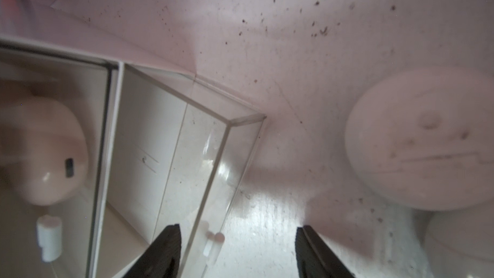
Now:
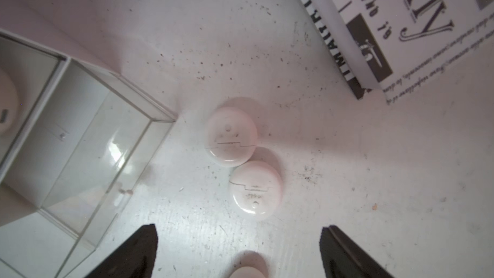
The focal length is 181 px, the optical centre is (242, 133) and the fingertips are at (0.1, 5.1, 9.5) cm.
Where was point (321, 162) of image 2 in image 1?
out of view
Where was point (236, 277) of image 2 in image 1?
out of view
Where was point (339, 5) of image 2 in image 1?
out of view
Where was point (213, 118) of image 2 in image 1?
[366, 104]
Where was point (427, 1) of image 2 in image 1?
out of view
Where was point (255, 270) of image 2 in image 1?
out of view
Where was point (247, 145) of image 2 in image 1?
out of view
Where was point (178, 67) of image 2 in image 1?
[274, 31]
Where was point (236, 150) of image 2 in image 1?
[466, 173]
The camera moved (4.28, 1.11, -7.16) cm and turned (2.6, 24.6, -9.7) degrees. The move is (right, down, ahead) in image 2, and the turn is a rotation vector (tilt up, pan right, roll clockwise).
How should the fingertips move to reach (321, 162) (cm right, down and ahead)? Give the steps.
In image 1: out of view, so can't triangulate
Depth ~ 17.3 cm
Right of the camera ~ 7.6 cm
Down from the camera ~ 2.6 cm
Offset = (right, down, depth) - fingertips = (7.6, 2.6, 17.3) - (0.1, 5.1, 9.5) = (7.5, -2.5, 7.8) cm
Between the fingers? no
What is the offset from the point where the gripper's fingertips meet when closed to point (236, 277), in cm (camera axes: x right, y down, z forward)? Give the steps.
In image 1: out of view, so can't triangulate
Depth ~ 17.1 cm
Right of the camera ~ -0.6 cm
Down from the camera ~ 12.7 cm
Offset = (right, down, depth) - fingertips = (-0.6, 12.7, 17.1) - (0.1, 5.1, 9.5) = (-0.7, 7.6, 7.6) cm
Between the fingers? no
